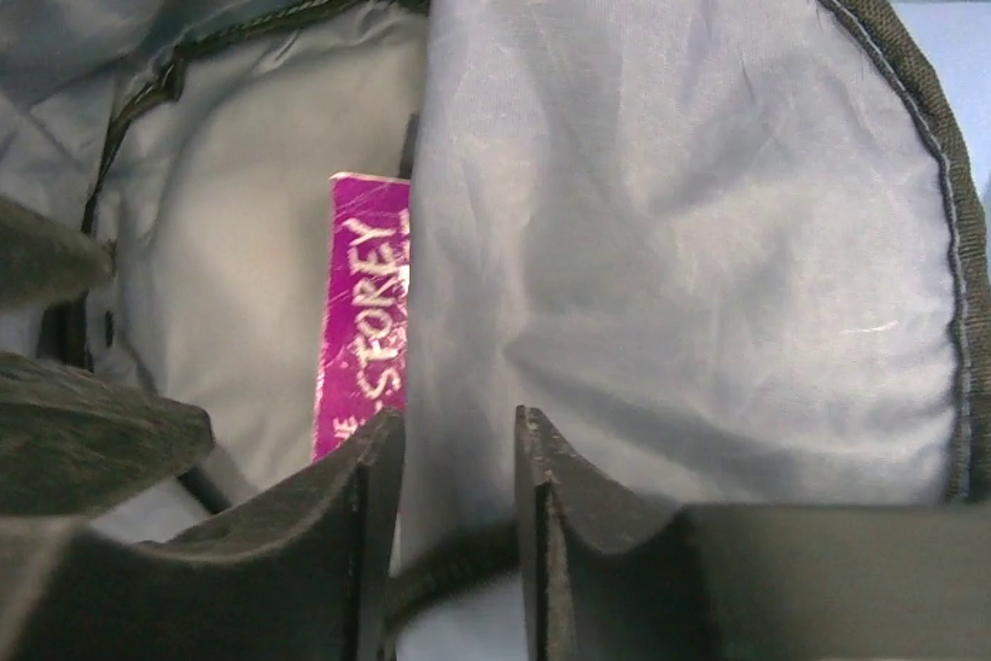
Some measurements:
(1) How deep is the bag near column 703, row 280 relative to the fingertips, in the gripper's pointing direction (centimetres)? Tell me briefly.
Solution: Approximately 4.7 cm.
(2) Is my end effector aligned on the bag near column 703, row 280 inside 3 cm? (Y/N)
Solution: N
